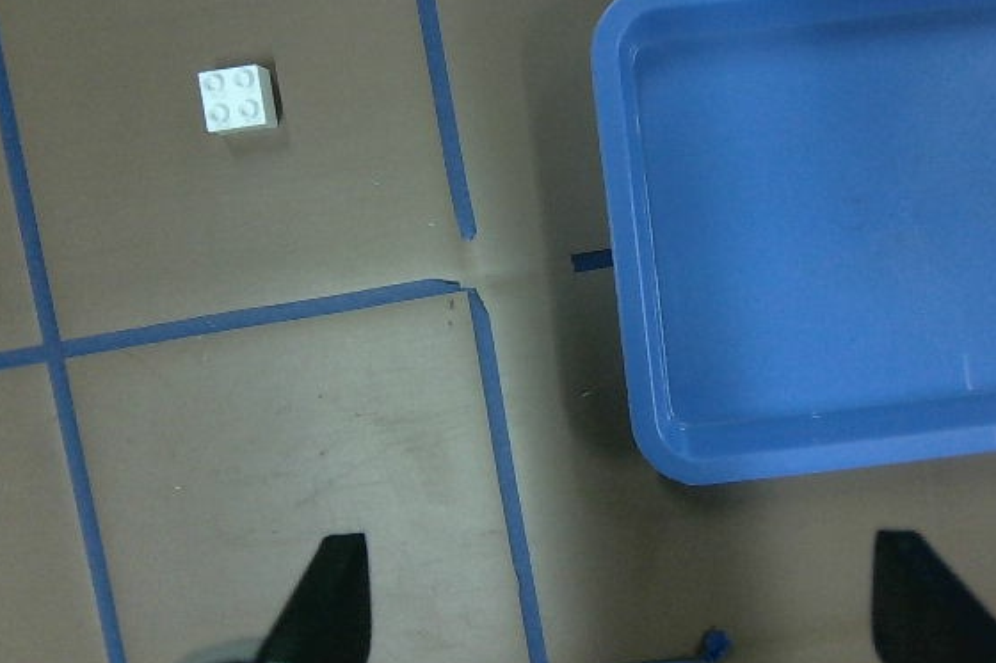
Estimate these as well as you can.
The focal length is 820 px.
What's the lateral misalignment of the block seen at x=237, y=96 relative to the jaws?
(A) left 0.19 metres
(B) right 0.19 metres

A

What's the lateral misalignment of the tray seen at x=875, y=208 relative to the jaws?
(A) right 0.16 metres
(B) left 0.16 metres

A

What's the depth to the block seen at x=237, y=96?
(A) 1.20 metres
(B) 0.27 metres
(C) 0.73 metres
(D) 0.44 metres

D

Based on the hand-eye camera, up or down to aim at the tray seen at x=875, y=208?
(A) up
(B) down

A

What distance is the tray seen at x=875, y=208 from the camera at?
(A) 0.98 metres
(B) 2.09 metres
(C) 0.46 metres
(D) 4.44 metres

C

